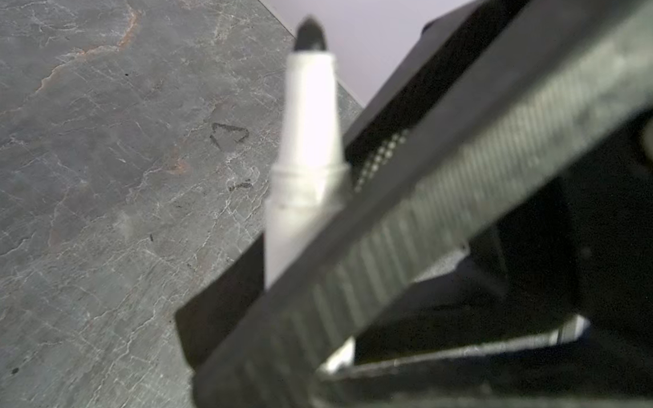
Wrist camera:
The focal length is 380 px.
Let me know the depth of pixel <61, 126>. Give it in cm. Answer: 30.9cm
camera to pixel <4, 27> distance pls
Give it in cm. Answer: 33.3cm
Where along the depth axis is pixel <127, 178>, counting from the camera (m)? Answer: 0.314m
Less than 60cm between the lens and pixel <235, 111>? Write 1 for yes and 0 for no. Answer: 1
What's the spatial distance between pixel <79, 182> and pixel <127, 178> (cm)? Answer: 3.6cm
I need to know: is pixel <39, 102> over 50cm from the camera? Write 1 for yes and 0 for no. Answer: 0
